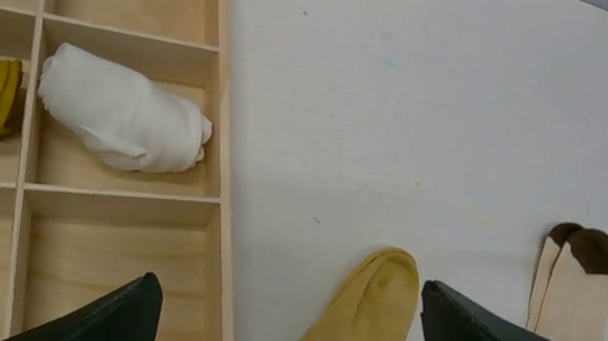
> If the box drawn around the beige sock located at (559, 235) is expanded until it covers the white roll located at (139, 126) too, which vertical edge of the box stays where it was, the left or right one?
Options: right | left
right
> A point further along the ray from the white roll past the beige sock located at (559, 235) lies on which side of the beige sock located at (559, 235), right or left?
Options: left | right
right
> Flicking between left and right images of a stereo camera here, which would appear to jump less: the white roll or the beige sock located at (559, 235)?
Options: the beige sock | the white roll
the beige sock
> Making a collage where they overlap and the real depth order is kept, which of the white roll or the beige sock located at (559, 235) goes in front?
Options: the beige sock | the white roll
the white roll
